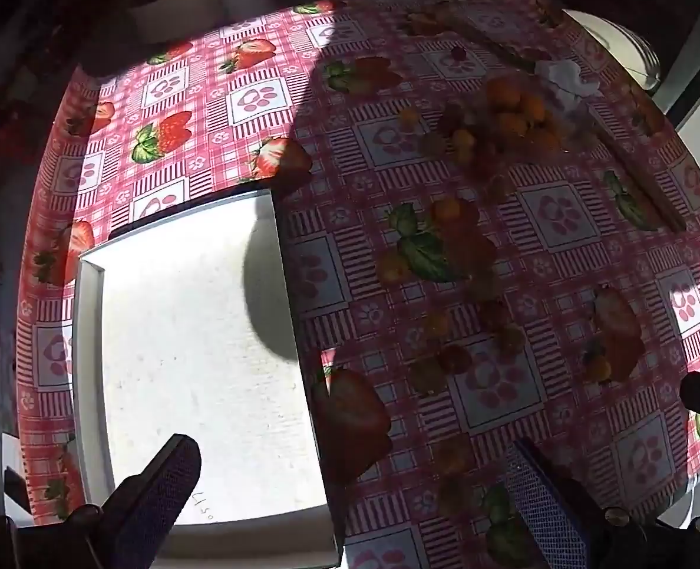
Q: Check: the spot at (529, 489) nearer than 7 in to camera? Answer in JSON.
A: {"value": true}
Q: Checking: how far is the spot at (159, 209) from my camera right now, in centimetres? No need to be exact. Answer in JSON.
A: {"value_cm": 34}
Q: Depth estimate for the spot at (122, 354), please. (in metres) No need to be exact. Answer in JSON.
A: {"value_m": 0.28}
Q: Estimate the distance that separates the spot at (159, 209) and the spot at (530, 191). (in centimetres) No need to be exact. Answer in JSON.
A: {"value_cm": 37}
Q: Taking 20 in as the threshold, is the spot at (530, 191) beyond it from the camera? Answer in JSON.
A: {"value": false}
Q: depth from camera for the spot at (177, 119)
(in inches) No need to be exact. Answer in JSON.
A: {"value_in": 15}
